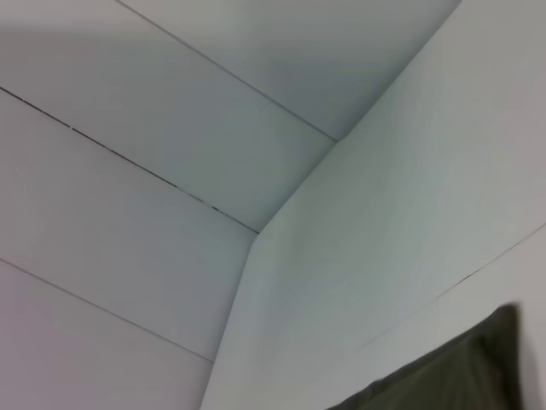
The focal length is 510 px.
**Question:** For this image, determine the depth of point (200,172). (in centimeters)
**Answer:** Somewhere near 125.6 centimeters.

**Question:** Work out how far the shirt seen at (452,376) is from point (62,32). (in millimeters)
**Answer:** Just about 1008 millimeters.

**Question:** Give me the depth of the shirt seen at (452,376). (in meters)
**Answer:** Depth: 0.421 meters.

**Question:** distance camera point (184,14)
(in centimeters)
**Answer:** Looks like 99.8 centimeters.

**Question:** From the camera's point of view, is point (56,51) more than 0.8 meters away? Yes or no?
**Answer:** Yes

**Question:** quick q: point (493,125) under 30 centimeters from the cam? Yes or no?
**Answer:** No

